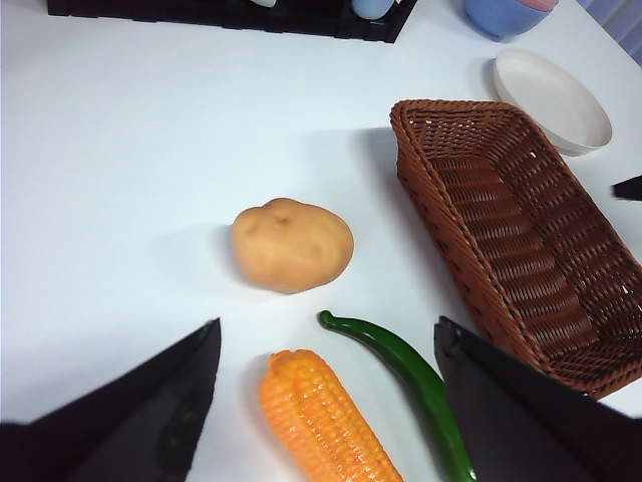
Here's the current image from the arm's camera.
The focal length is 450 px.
**Question:** Is the potato or the brown wicker basket at 545,273 located closer to the gripper's fingertips?
**Answer:** potato

**Question:** Looking at this image, is the corn placed to the right or the left of the brown wicker basket at 545,273?
**Answer:** left

**Question:** Which direction on screen, down or up, brings the potato to the corn?
**Answer:** down

**Question:** Would getting the brown wicker basket at 545,273 to the corn involve moving it closer to the camera or farther from the camera?
**Answer:** closer

